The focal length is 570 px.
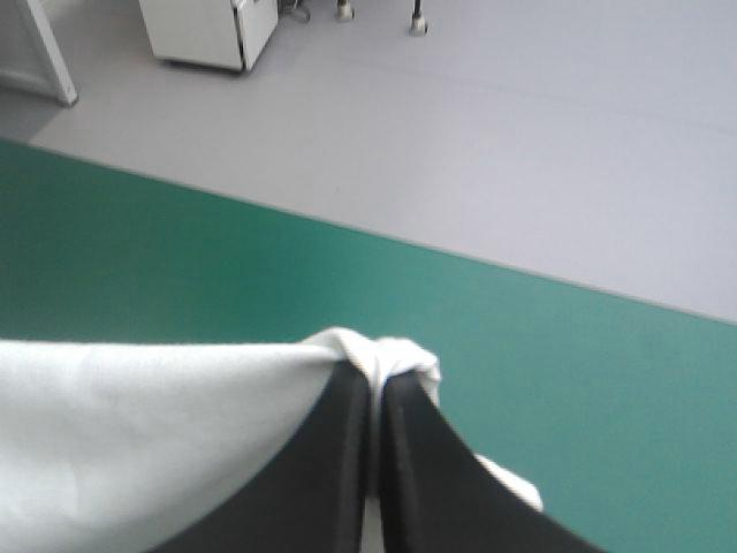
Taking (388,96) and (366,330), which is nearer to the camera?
(366,330)

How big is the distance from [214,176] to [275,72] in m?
0.62

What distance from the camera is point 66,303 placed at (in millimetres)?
645

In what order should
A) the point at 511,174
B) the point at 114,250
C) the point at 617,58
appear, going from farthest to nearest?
1. the point at 617,58
2. the point at 511,174
3. the point at 114,250

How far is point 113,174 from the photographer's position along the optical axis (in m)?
0.78

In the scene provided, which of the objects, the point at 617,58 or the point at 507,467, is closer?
the point at 507,467

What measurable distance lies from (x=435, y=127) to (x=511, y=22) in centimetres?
77.7

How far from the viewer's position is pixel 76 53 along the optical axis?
7.600 feet

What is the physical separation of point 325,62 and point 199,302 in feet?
5.92

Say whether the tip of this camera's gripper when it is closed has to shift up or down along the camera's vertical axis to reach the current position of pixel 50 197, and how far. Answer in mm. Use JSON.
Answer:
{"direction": "up", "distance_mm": 101}

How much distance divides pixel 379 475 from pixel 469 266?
0.59m

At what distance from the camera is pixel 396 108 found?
6.758 ft

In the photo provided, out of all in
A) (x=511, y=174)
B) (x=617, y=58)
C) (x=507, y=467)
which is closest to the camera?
(x=507, y=467)

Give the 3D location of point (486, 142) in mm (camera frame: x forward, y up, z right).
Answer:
(1932, 365, 406)

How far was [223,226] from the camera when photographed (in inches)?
28.42

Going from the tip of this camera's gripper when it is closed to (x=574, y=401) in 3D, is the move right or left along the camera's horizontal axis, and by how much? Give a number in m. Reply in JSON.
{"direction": "right", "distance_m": 0.208}

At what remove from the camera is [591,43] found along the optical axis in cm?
230.3

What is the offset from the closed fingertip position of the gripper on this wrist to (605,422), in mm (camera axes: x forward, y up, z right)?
(443, -138, 233)

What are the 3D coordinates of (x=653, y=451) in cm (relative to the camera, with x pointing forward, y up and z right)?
(54.8, -19.2, 27.4)

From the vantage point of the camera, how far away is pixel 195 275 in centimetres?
67.2

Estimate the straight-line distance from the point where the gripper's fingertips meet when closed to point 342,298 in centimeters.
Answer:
53.1

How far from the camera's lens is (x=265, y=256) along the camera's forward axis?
69.0 cm

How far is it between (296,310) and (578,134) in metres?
1.61

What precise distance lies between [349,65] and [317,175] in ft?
2.13

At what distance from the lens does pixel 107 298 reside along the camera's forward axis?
0.65 meters

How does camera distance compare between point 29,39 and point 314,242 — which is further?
point 29,39

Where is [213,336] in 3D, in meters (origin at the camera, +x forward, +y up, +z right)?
(0.617, -0.094, -0.166)
